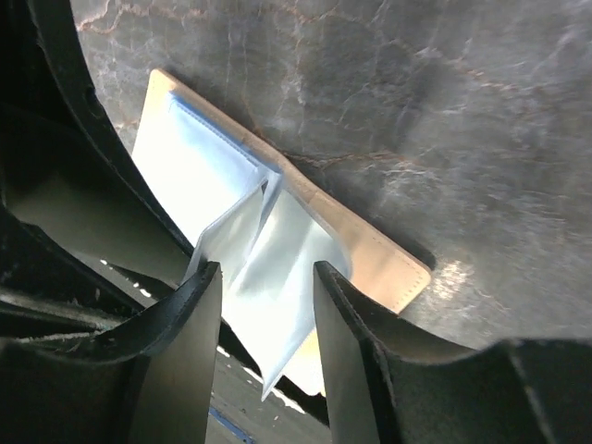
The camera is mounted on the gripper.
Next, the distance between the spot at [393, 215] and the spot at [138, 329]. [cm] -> 11.4 cm
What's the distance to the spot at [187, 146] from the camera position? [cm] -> 19.2 cm
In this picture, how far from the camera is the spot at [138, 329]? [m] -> 0.081 m
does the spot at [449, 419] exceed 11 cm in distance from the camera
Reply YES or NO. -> NO
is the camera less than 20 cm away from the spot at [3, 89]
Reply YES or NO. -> YES
